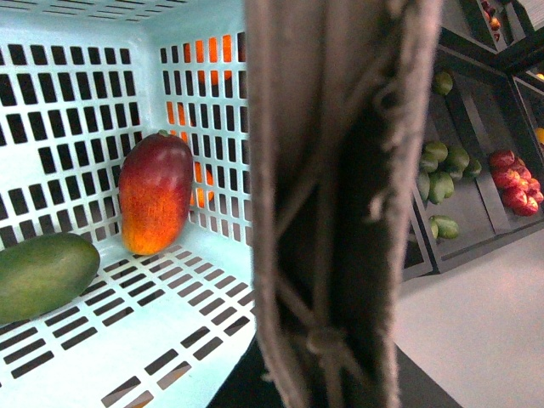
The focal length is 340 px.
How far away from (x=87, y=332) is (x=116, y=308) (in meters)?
0.025

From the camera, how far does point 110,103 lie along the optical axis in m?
0.293

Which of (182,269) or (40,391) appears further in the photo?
(182,269)

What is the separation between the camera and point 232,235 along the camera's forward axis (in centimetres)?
31.2

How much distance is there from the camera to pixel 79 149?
28.1 cm

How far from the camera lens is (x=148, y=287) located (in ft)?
0.915

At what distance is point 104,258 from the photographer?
0.306 metres

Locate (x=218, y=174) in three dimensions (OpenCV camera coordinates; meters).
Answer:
(-0.047, -0.030, 0.300)

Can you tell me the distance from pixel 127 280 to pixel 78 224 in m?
0.065

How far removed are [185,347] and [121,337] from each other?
0.153ft

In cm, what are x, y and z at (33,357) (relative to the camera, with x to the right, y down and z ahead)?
(-15.8, 9.9, 22.3)

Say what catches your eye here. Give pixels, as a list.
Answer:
- bound brown handles [340, 205]

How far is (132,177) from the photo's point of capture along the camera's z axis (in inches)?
11.00

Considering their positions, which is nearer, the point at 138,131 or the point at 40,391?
the point at 40,391

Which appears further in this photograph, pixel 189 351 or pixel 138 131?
pixel 138 131

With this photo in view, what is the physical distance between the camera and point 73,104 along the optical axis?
27.2cm

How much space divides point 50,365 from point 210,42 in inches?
10.06

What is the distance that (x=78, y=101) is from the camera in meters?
0.274
